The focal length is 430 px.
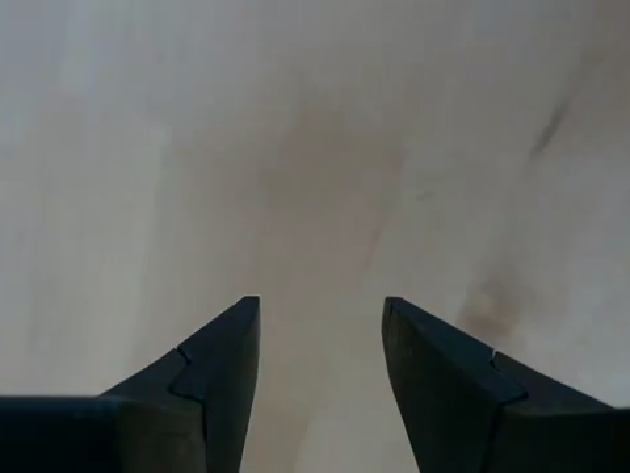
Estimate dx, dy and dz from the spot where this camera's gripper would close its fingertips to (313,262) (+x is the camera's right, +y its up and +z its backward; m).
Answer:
(-0.002, 0.009, -0.080)

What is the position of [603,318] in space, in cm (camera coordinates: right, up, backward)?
(13.3, -3.8, -20.6)

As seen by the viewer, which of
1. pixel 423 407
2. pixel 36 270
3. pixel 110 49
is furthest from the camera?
pixel 36 270

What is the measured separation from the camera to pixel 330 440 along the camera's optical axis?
0.22 meters

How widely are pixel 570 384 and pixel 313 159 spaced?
0.552 feet

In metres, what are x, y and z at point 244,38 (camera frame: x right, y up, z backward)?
(-0.027, 0.075, -0.160)

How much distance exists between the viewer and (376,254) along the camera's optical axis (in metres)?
0.19

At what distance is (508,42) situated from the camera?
166 millimetres

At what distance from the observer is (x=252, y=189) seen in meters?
0.18

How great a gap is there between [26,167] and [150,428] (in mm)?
173

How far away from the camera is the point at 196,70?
0.531ft

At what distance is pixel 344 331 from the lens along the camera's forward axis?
20.1 cm

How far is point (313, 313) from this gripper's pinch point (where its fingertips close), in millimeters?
89

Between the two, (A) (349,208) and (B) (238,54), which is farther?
(A) (349,208)

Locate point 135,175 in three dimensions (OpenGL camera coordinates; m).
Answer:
(-0.075, 0.026, -0.173)

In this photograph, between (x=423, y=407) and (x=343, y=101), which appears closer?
(x=423, y=407)

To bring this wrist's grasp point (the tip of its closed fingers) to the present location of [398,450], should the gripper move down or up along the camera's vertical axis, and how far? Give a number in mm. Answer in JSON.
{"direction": "down", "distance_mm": 91}

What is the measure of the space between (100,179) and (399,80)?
12.8 cm

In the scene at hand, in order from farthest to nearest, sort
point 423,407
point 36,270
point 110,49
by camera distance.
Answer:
point 36,270, point 110,49, point 423,407

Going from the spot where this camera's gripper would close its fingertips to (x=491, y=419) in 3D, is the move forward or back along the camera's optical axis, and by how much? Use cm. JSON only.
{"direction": "back", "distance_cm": 4.8}

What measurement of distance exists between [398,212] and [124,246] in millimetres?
121

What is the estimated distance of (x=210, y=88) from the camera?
0.16m

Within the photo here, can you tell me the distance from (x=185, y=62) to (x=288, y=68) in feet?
0.13

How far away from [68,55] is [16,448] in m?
0.17

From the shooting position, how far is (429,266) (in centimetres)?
19.3

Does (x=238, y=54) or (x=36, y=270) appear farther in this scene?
(x=36, y=270)

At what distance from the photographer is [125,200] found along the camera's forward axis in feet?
0.58
